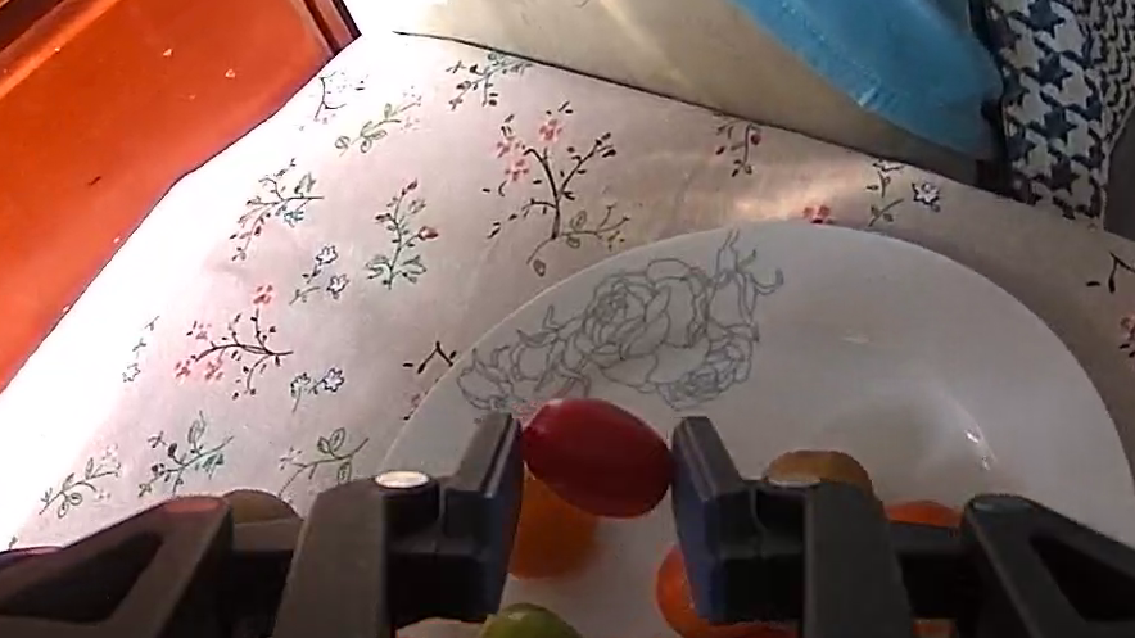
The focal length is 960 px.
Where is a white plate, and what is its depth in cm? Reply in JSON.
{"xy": [864, 344], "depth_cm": 25.4}
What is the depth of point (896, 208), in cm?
28.3
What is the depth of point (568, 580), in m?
0.24
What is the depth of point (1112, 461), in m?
0.20
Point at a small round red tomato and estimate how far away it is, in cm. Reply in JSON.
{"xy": [607, 465], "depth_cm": 14.0}
